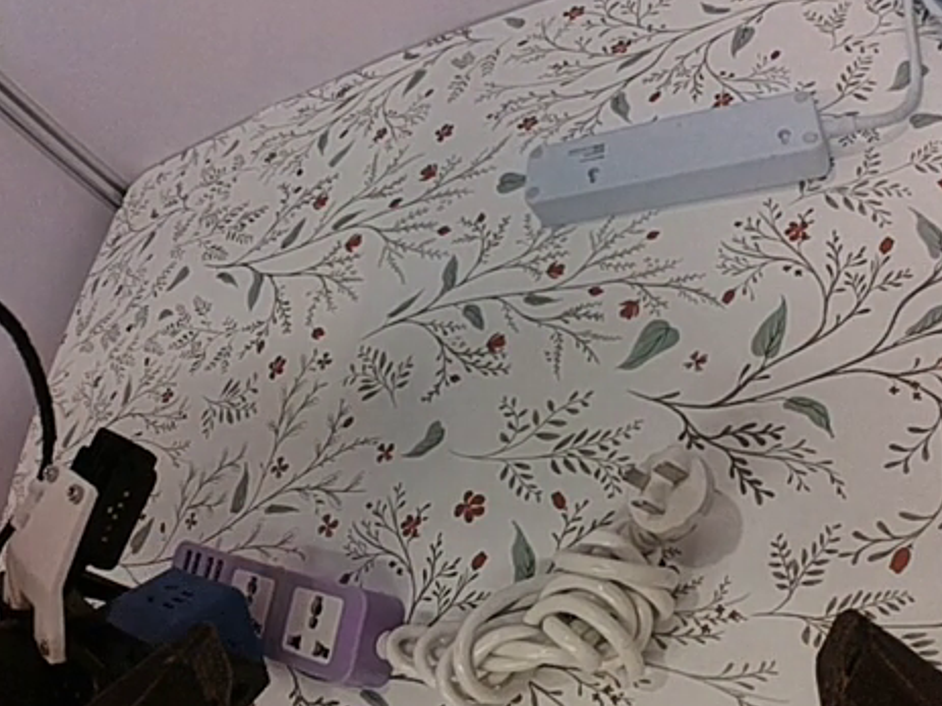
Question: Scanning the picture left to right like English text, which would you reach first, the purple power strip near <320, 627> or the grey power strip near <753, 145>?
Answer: The purple power strip.

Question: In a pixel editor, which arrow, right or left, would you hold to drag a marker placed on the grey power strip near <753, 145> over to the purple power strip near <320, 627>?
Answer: Left.

